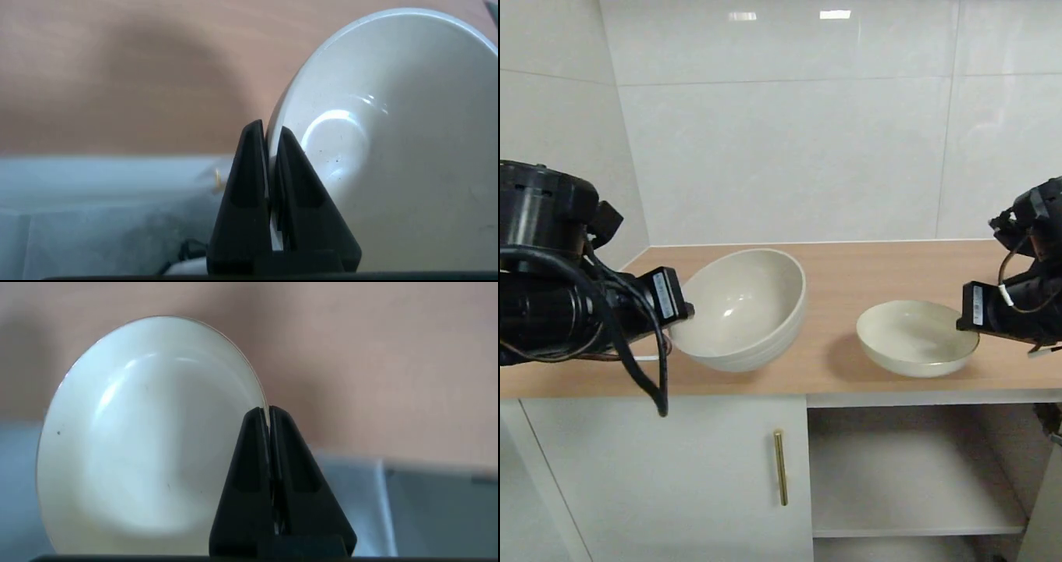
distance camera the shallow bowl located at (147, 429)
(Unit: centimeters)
roughly 16.2 cm
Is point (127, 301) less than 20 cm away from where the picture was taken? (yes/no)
no
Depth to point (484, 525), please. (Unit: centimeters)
roughly 21.2 cm
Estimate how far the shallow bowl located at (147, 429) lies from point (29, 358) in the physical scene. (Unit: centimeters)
roughly 21.7 cm
